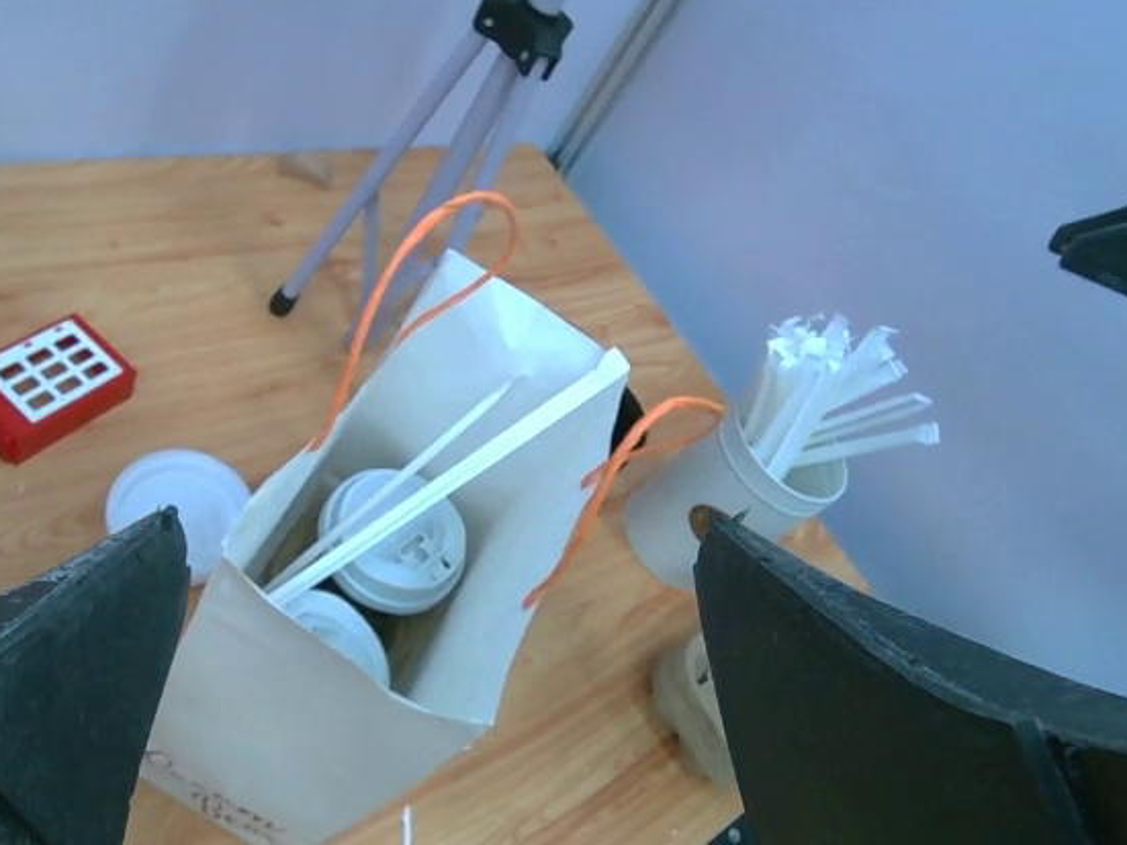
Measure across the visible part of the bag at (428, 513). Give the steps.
True span ~ 32.6 cm
Edge pixels: (239, 835), (547, 312)
Span in the image = sqrt((547 - 239)**2 + (835 - 312)**2) = 607 px
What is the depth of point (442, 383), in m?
0.49
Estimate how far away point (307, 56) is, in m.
0.78
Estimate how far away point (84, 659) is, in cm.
10.6
